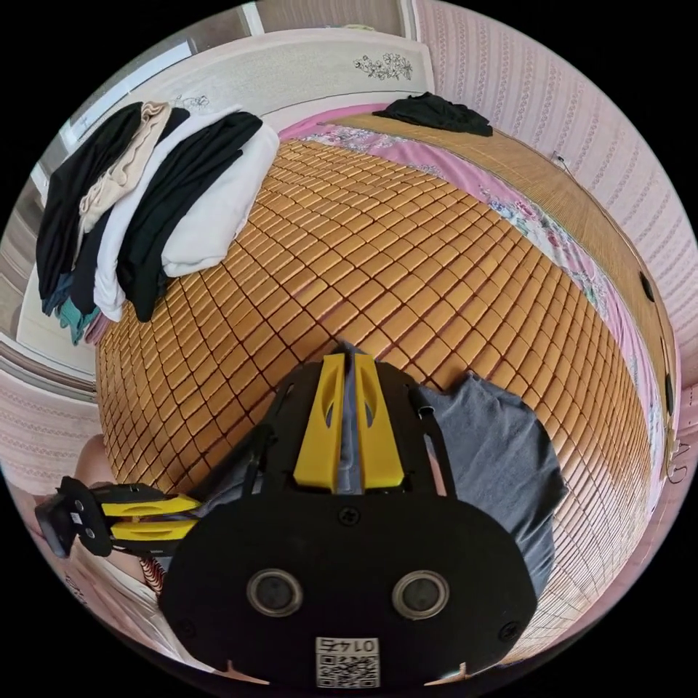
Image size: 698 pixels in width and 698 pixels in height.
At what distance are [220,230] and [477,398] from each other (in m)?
0.39

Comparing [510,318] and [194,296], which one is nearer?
[510,318]

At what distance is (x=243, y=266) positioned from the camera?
262 mm

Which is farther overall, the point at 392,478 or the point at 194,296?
the point at 194,296

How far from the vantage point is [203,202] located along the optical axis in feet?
0.66

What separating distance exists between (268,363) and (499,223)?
1.383ft

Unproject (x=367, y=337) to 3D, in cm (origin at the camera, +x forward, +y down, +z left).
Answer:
(21.1, -2.0, -2.2)

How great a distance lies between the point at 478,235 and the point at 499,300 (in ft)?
0.39

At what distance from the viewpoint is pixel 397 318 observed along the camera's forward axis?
0.701 feet

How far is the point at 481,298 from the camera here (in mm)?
212

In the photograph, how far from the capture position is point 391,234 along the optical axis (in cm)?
25.0

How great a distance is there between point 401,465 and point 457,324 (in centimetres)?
19.2

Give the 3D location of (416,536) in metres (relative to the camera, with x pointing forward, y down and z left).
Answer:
(0.038, 0.045, -0.018)

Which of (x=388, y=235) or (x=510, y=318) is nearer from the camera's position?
(x=510, y=318)

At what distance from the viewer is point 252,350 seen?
0.723ft

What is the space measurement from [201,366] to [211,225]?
19.7cm

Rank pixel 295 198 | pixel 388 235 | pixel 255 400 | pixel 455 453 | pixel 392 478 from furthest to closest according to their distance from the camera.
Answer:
pixel 295 198, pixel 388 235, pixel 255 400, pixel 455 453, pixel 392 478

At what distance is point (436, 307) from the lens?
8.42 inches

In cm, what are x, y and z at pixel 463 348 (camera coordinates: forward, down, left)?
(19.8, -0.9, -12.5)

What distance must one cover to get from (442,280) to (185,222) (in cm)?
35.5

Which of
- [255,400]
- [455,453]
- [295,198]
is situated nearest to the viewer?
[455,453]

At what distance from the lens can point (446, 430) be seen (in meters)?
0.18

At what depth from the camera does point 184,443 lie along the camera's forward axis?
0.20m
